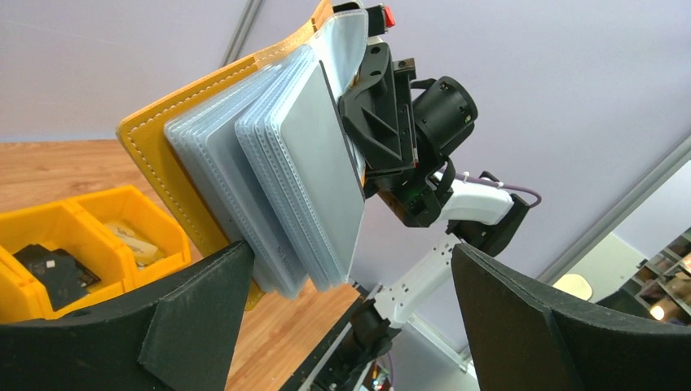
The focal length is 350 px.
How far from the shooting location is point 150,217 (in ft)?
2.127

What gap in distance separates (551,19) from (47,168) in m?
1.053

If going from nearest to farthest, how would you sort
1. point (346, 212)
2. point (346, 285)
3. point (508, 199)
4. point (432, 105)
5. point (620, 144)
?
point (346, 212), point (432, 105), point (508, 199), point (620, 144), point (346, 285)

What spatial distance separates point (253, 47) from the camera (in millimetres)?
998

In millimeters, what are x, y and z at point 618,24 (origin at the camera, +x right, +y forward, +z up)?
(520, 679, 340)

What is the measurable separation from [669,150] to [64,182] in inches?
46.91

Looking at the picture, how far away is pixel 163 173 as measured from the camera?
117 millimetres

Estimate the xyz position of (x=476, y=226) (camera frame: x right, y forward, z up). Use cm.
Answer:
(20.3, 57.4, -4.4)

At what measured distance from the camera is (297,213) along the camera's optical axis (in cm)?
13.2

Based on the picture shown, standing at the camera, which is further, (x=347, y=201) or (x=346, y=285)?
(x=346, y=285)

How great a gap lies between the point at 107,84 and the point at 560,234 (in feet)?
3.512

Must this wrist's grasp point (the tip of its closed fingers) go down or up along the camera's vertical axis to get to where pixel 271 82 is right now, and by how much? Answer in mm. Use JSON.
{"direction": "up", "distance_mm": 62}

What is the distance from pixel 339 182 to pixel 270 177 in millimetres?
50

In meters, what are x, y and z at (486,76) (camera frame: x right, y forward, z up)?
(0.302, 0.781, 0.275)

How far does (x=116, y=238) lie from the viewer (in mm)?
539

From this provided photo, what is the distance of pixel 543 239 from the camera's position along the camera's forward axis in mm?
807

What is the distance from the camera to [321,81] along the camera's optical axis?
153mm

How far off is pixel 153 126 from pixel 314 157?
57 mm

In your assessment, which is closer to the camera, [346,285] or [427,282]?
[427,282]

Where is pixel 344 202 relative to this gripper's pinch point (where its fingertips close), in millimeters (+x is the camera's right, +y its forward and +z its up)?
(-3, 22, 17)

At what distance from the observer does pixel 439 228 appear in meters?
0.906

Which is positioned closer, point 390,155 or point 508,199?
point 390,155

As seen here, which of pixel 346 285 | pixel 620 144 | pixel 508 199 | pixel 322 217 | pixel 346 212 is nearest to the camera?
pixel 322 217

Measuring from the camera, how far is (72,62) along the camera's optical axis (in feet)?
2.258

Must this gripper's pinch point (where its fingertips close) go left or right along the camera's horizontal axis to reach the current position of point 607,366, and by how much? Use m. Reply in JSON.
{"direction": "right", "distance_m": 0.042}

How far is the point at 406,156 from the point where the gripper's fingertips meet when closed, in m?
0.121

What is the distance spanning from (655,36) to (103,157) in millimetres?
1171
